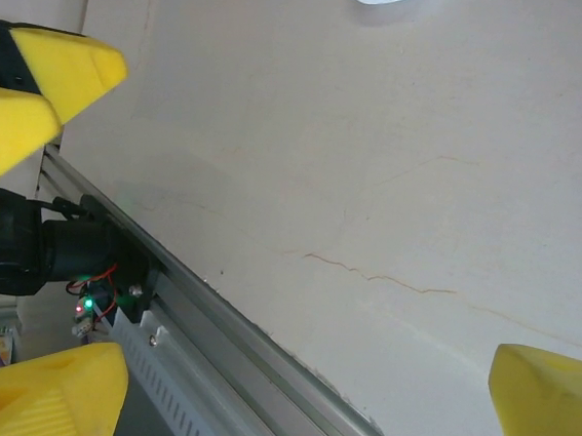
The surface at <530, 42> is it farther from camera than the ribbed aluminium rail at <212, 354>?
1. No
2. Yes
1. No
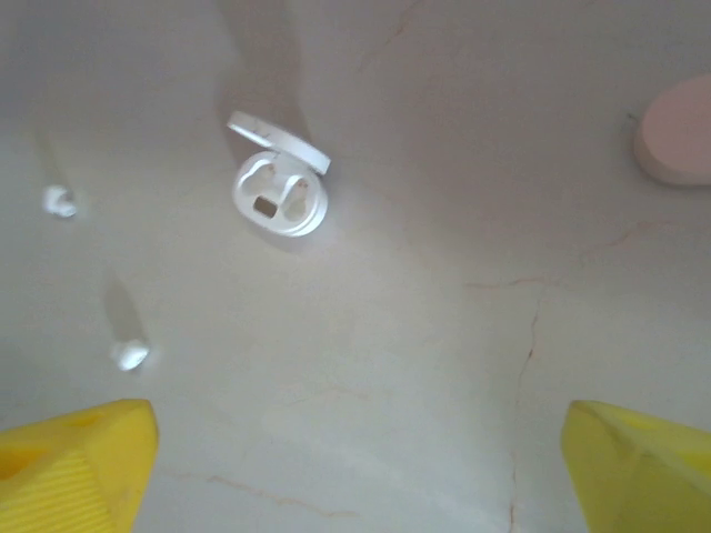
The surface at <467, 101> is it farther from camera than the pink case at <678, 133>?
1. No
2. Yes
2. Yes
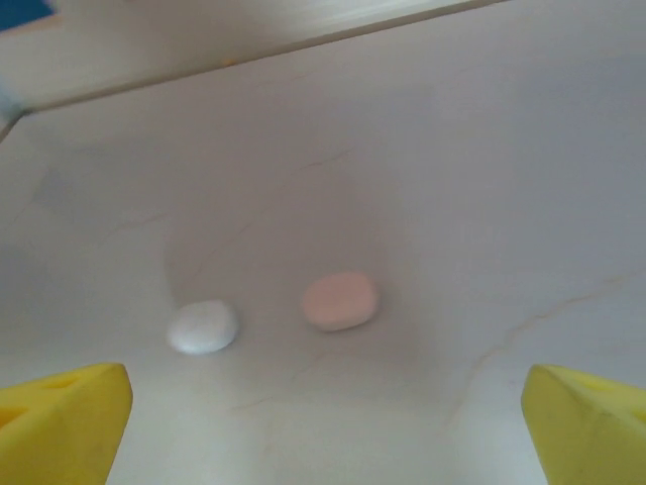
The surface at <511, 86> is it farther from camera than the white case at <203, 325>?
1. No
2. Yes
2. Yes
